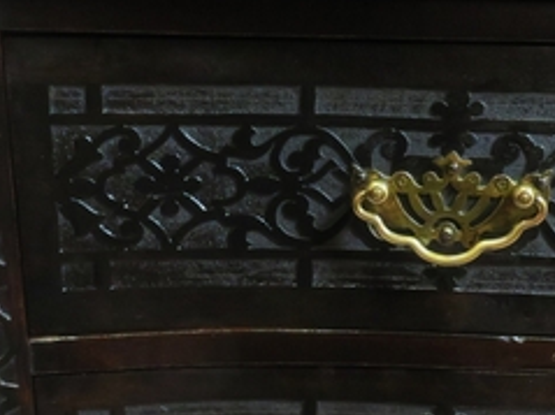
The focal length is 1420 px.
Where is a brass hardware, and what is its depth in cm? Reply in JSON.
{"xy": [449, 209], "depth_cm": 76.1}
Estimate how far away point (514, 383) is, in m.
0.803
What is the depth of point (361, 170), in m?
0.756
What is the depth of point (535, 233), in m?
0.774
